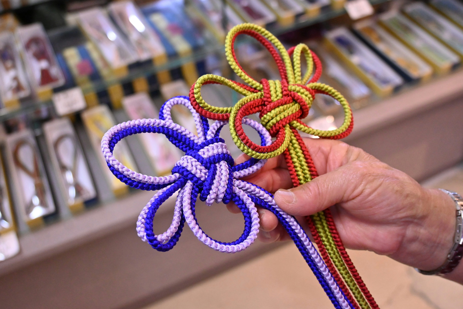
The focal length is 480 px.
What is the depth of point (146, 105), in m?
0.910
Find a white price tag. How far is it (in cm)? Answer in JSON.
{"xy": [69, 101], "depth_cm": 78.0}
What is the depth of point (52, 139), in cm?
84.1
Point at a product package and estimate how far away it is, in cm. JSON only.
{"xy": [28, 180], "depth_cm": 79.6}
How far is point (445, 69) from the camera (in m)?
0.972
